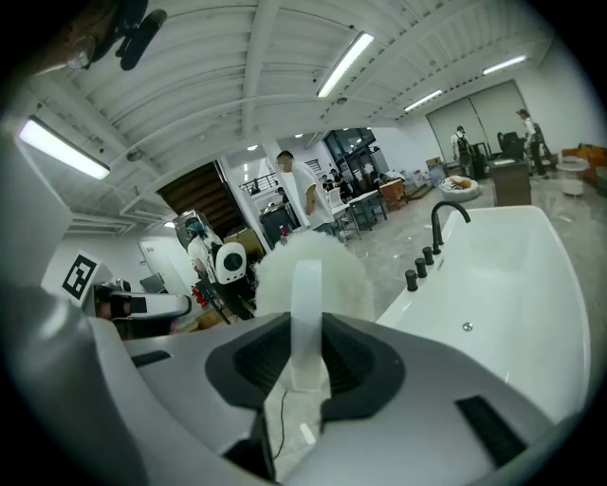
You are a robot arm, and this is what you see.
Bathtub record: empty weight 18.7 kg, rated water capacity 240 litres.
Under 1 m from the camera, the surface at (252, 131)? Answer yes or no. No.
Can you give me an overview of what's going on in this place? This is a large, bright indoor space with a white beamed ceiling and long strip lights, where several people are standing or working among desks and equipment. In the foreground, a grey and black gripper has a fluffy white object in front of it, next to a white bathtub with black fittings.
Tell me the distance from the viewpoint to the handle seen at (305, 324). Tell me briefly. That's 0.10 m.
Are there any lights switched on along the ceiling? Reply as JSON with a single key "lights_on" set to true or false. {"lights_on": true}
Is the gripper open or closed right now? The gripper looks closed around a white, handle-like piece.
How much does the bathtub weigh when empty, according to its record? The bathtub's empty weight is 18.7 kg.
